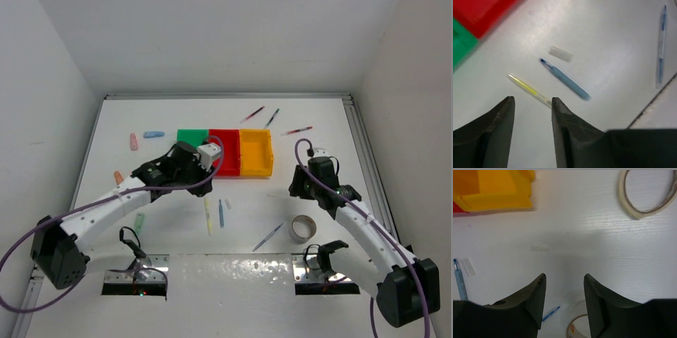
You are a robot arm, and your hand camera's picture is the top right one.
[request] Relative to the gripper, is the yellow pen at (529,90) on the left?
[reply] yes
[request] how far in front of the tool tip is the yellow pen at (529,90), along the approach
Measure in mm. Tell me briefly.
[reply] To be level with the yellow pen at (529,90), the gripper must still advance 104mm.
